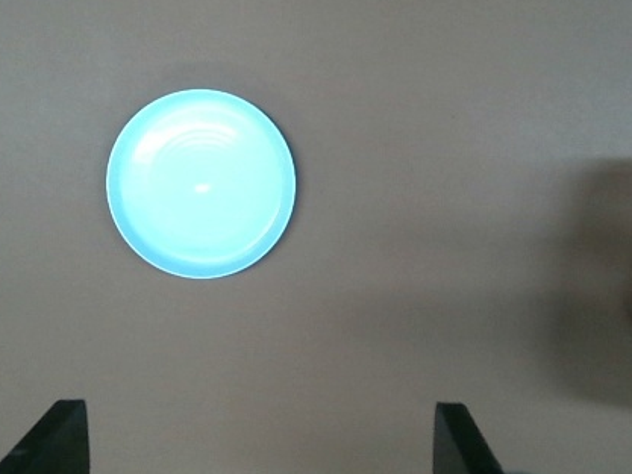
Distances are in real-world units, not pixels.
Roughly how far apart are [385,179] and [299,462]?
31.0 centimetres

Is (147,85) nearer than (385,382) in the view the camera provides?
Yes

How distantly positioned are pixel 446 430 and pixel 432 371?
49.6 centimetres

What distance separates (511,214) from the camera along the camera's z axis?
0.602 meters

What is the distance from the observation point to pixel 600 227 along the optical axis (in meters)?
0.606

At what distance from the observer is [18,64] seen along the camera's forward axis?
0.569 metres

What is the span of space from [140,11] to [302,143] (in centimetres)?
20.7

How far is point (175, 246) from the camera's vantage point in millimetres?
590

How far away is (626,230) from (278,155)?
1.193ft

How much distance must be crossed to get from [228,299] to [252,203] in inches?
4.01

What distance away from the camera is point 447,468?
141 mm

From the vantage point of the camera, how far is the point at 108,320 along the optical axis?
1.974ft

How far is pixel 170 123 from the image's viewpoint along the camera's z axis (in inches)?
22.56

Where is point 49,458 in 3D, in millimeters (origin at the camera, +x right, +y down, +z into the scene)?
(-59, 49, 129)

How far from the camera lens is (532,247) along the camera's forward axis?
60.7 centimetres

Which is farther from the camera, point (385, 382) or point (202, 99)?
point (385, 382)

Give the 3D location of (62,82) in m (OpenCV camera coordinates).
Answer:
(-0.253, -0.155, 0.572)

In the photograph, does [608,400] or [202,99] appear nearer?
[202,99]

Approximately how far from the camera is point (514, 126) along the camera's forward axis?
23.30 inches

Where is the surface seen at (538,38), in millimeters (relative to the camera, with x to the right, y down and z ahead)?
(222, -198, 582)

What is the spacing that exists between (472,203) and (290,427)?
29.9cm
